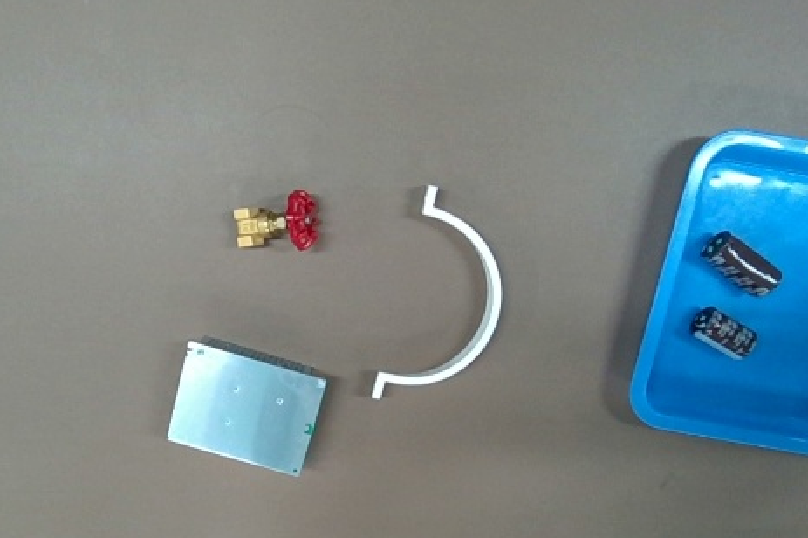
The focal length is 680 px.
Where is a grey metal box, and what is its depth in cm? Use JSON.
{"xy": [245, 406], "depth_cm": 62.4}
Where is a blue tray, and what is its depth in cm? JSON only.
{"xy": [787, 193], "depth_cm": 58.9}
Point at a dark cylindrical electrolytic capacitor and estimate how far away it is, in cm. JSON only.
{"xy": [742, 266], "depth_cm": 57.2}
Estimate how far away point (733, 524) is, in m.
0.66
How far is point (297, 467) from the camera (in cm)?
63.3
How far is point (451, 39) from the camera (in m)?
0.58
